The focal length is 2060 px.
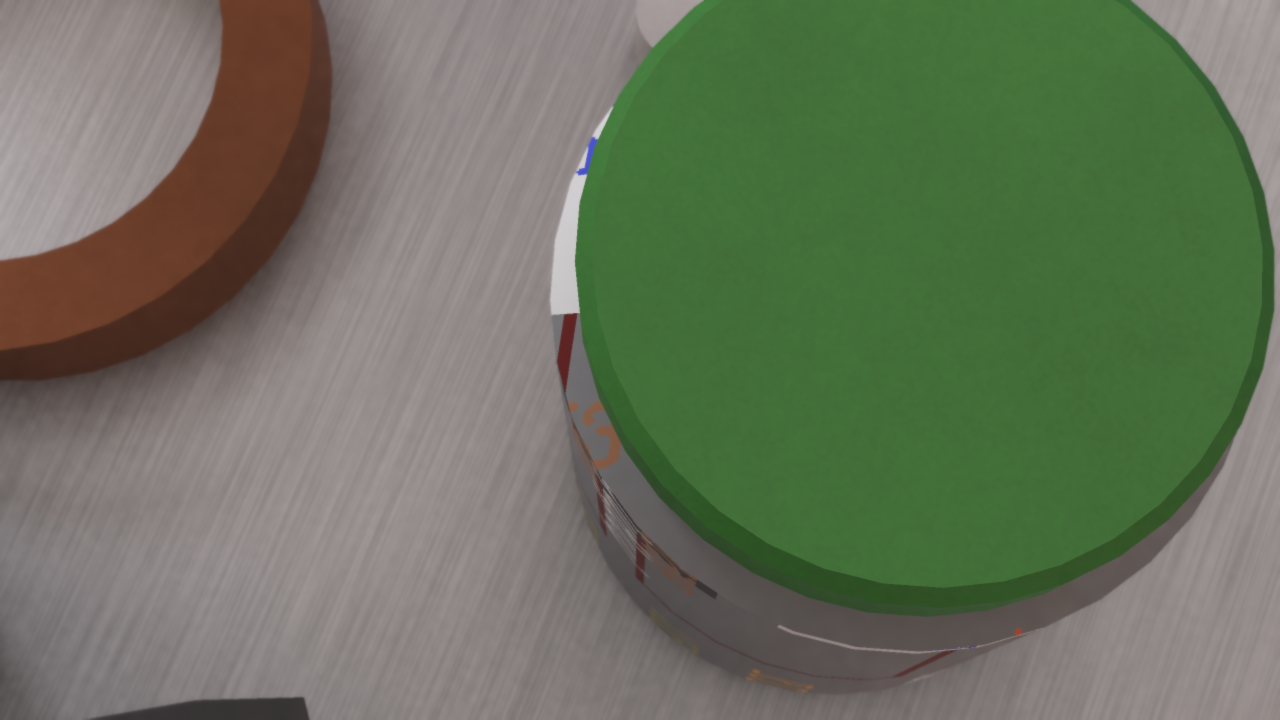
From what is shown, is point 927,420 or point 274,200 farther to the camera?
point 274,200

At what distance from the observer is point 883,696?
345 mm

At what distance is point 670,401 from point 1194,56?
0.18 m

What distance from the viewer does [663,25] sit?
0.35 meters

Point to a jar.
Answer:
[903,324]

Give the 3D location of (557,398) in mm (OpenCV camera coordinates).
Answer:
(-14, 7, 355)

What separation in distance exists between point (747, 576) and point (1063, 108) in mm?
65

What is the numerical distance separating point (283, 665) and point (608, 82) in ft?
0.38

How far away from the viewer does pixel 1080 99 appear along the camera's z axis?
0.777 feet

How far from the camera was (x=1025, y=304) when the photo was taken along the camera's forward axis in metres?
0.23

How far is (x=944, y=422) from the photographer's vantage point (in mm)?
229

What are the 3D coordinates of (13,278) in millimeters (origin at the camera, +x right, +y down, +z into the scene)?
(-102, -13, 334)

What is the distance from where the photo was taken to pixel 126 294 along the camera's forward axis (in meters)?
0.33

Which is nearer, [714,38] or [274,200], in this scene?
[714,38]

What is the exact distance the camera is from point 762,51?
0.780 ft

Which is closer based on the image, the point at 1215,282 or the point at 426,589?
the point at 1215,282

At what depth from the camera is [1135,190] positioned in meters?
0.23
